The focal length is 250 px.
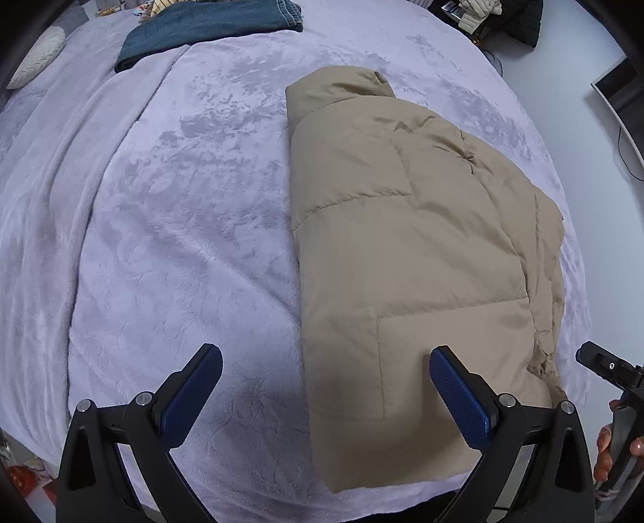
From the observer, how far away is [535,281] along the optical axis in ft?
0.476

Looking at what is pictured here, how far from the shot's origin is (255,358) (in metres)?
0.203

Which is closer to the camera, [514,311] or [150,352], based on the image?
[514,311]

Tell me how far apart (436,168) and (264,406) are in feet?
0.763

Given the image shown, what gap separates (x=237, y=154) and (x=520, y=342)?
320 millimetres

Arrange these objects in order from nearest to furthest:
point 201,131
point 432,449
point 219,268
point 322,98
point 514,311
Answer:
point 432,449 < point 514,311 < point 322,98 < point 219,268 < point 201,131

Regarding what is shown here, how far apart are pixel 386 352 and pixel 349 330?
0.077 feet

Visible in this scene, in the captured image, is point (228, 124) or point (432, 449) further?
point (228, 124)

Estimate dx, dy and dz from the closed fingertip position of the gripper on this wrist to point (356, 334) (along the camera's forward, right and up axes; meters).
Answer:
(0.002, 0.018, 0.003)

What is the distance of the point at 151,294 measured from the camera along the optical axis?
0.201m

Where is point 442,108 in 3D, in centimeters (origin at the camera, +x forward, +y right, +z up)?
(33.5, 21.1, 29.9)

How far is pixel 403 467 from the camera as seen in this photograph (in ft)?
0.367

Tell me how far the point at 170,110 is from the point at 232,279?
286 mm

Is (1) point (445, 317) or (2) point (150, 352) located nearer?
(1) point (445, 317)

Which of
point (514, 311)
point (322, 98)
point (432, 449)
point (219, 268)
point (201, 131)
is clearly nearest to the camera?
point (432, 449)

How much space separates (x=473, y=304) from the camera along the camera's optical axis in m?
0.129

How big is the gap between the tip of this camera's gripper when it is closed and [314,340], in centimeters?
1.8

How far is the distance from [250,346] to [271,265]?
75 mm

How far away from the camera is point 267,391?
0.197 m

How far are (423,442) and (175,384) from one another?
0.132 metres

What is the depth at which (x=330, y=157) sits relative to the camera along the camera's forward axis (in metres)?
0.156

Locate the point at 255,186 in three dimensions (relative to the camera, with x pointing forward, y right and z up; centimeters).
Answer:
(23.4, -6.9, 8.9)

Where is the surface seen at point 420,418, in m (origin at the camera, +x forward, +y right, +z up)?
(0.116, 0.054, -0.081)

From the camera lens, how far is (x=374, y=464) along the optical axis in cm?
11.5

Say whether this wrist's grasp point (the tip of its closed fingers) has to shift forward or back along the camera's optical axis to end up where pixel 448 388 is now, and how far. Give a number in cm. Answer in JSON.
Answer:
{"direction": "back", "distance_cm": 4.3}

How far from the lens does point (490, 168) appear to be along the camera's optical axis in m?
0.157

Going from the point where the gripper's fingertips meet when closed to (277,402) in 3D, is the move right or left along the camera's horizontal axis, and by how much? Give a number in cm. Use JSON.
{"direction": "left", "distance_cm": 4.1}
